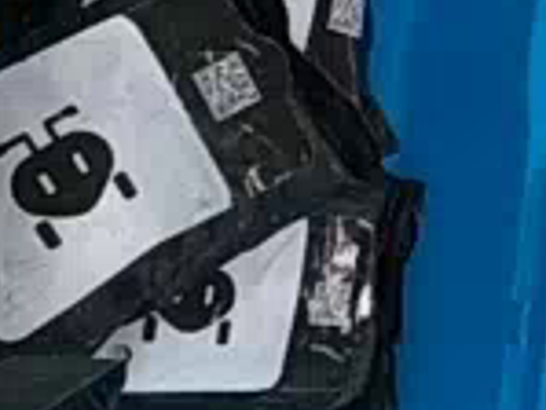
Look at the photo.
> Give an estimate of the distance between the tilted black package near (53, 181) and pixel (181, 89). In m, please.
They're about 0.038 meters apart.
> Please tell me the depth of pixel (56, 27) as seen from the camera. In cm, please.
About 20.0 centimeters.
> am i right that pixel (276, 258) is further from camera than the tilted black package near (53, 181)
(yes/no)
Yes.
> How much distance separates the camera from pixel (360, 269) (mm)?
I'd say 253 millimeters.
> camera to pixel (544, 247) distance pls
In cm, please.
Roughly 24.8 centimeters.
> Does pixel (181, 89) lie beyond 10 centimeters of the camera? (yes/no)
Yes.
